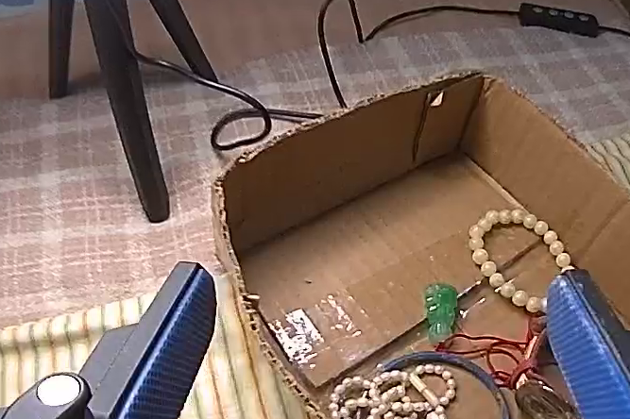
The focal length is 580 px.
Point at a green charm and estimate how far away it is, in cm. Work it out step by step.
Pixel: (438, 297)
Edges: (441, 283), (441, 343)
Apparent span = 343 - 283 = 60 px
Real span ≈ 2.9 cm
Distance from the camera = focal length * real span / apparent span = 580 * 2.9 / 60 = 28.0 cm
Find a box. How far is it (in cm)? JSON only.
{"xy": [338, 221], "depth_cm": 29.9}
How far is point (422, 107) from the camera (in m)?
0.304
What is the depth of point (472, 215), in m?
0.312
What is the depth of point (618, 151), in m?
0.364
